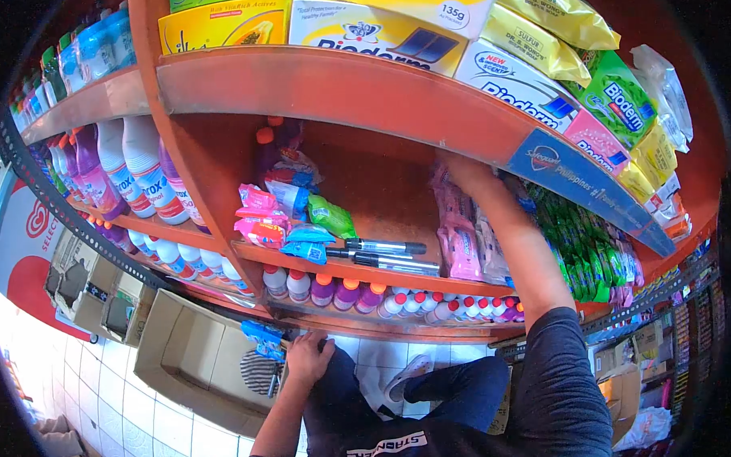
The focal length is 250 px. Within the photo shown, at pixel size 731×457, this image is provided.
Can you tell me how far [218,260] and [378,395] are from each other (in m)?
0.736

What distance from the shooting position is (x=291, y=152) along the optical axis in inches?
14.28

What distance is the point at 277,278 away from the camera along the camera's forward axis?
502 mm

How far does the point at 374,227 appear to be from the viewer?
0.441m

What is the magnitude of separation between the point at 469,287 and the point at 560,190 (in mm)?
240

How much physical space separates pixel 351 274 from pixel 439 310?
261mm

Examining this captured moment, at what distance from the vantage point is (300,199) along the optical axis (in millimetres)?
323

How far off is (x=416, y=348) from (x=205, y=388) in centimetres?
86.4

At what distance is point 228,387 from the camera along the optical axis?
65.8 centimetres

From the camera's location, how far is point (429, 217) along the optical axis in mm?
455

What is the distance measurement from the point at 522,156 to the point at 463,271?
0.813 ft

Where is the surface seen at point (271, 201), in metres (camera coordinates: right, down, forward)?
(-0.120, -0.035, 0.300)

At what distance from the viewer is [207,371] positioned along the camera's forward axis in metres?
0.679

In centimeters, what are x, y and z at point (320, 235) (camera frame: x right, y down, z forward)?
(-5.8, 0.8, 31.5)

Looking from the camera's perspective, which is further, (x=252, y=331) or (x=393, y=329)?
(x=393, y=329)

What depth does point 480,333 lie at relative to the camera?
93.1 centimetres

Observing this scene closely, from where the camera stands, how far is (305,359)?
417 millimetres

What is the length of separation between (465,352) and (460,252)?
0.812 m

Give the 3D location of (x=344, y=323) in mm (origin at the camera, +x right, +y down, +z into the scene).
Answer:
(-76, 354, 873)
